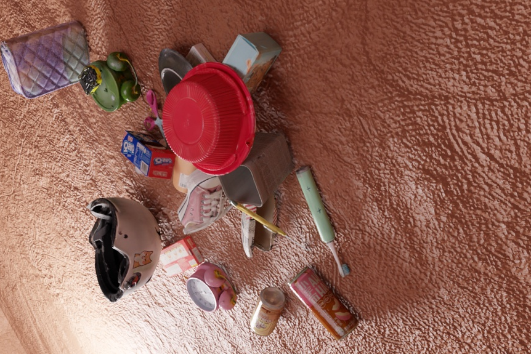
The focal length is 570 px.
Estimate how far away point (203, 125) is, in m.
0.915
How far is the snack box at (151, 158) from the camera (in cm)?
122.4
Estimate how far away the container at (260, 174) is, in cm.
101.6
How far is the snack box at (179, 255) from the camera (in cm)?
142.8
